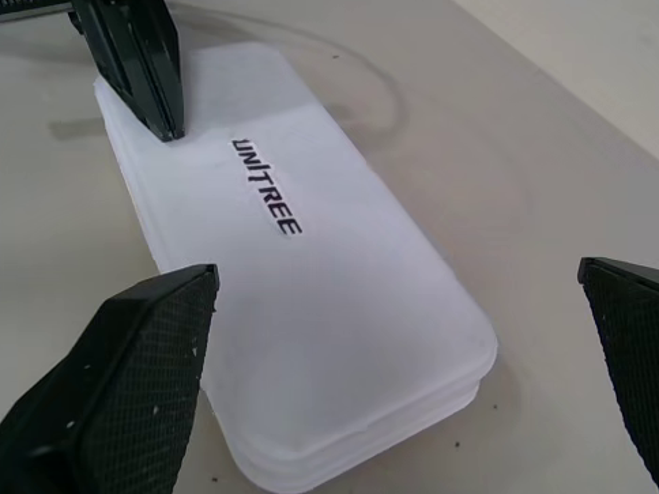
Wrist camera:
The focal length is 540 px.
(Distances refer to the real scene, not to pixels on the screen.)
direct distance the point at [364, 221]–the point at [396, 79]:
136 millimeters
distance between the point at [112, 347] and the point at [639, 437]:
78 millimeters
more remote of the point at [639, 437] and the point at [120, 4]:
the point at [120, 4]
farther one between the point at [396, 79] and the point at [274, 445]:
the point at [396, 79]
depth diff the point at [364, 221] - the point at [112, 347]:
116 millimeters
